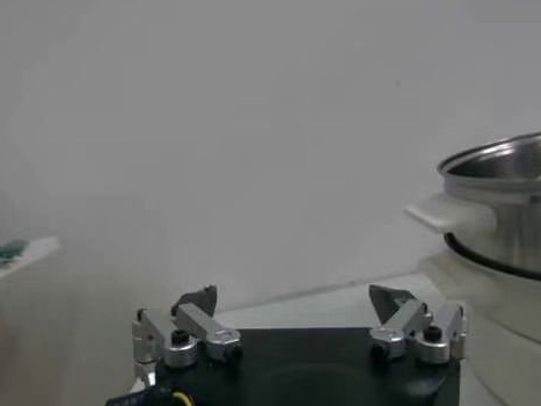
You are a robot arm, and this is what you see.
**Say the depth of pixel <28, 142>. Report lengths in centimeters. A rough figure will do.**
65 cm

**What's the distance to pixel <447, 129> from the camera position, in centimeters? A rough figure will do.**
62 cm

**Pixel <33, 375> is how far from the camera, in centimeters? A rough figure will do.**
74 cm

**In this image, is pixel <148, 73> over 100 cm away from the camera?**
No

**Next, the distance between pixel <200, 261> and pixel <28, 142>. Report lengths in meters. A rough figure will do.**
0.36 m

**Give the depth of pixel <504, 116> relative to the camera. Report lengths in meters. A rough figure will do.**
0.62 m

